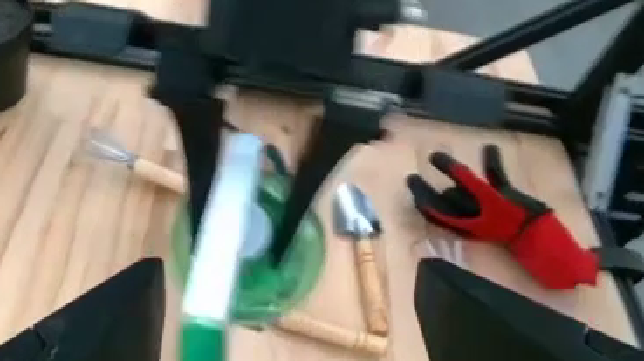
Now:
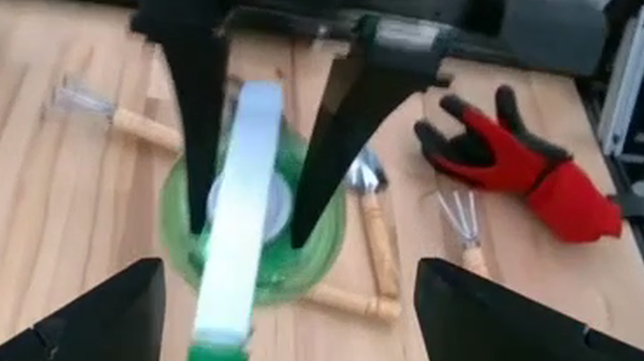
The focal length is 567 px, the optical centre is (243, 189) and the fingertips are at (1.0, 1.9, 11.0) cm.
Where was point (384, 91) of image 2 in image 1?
[334, 142]
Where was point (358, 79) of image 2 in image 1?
[318, 133]
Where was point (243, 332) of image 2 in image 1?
[224, 318]
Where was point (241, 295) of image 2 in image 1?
[227, 292]
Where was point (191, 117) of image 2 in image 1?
[191, 164]
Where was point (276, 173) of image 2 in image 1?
[256, 206]
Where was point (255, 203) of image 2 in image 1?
[233, 225]
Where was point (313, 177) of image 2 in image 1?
[292, 212]
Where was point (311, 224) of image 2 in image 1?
[285, 243]
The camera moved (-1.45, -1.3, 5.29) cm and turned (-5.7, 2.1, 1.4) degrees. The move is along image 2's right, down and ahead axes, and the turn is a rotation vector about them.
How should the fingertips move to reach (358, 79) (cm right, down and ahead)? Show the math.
Same point in image 1: (318, 133)
Lens distortion: small
Without the rotation = (318, 133) rotated by (5.7, -2.1, -1.4) degrees = (296, 74)
Shift in x = 296 - 358 = -62 px
Pixels from centre = 296 - 243 = 53 px
Depth = (focal length * move right - pixels from centre * move ahead) / shift = (567 * (-1.45) - 53 * 5.29) / (-62) = (-822.15 - 280.37) / (-62) = -1102.52 / (-62) = 17.8 cm
Right of the camera = (x - centre x) * depth / focal length = (358 - 243) * 17.8 / 567 = 3.6 cm
Down from the camera = (y - centre y) * depth / focal length = (79 - 189) * 17.8 / 567 = -3.5 cm
Offset = (right, down, depth) - fingertips = (3.6, -3.5, 17.8) - (1.0, 1.9, 11.0) = (2.6, -5.4, 6.8) cm
Between the fingers? no
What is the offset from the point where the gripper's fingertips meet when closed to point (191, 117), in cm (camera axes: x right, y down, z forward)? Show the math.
Same point in image 1: (191, 164)
Lens distortion: small
Without the rotation = (191, 164) rotated by (5.7, -2.1, -1.4) degrees = (168, 108)
Shift in x = 168 - 191 = -23 px
Pixels from centre = 168 - 243 = -75 px
Depth = (focal length * move right - pixels from centre * move ahead) / shift = (567 * (-1.45) - (-75) * 5.29) / (-23) = (-822.15 - (-396.75)) / (-23) = -425.4 / (-23) = 18.5 cm
Right of the camera = (x - centre x) * depth / focal length = (191 - 243) * 18.5 / 567 = -1.7 cm
Down from the camera = (y - centre y) * depth / focal length = (117 - 189) * 18.5 / 567 = -2.3 cm
Offset = (right, down, depth) - fingertips = (-1.7, -2.3, 18.5) - (1.0, 1.9, 11.0) = (-2.7, -4.2, 7.5) cm
Between the fingers? no
